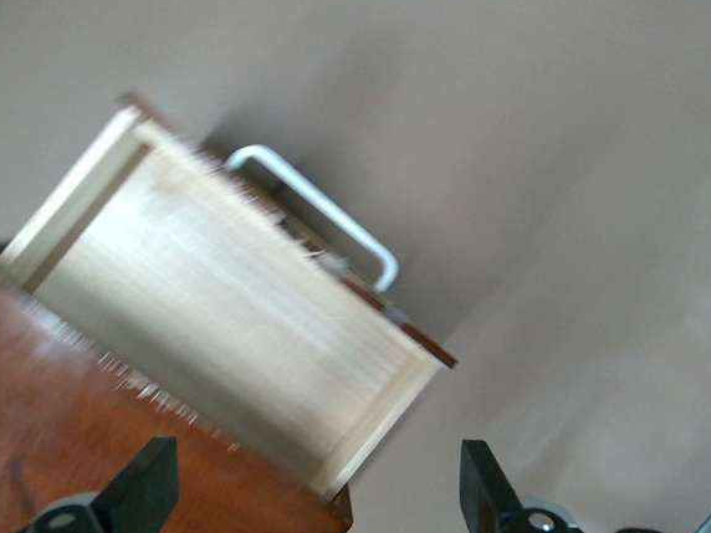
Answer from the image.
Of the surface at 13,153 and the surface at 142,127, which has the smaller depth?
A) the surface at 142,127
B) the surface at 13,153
A
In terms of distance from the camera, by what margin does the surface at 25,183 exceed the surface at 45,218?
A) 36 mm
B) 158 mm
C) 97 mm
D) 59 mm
B
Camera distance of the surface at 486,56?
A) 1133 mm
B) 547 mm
B
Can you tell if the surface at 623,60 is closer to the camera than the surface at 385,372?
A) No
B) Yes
A
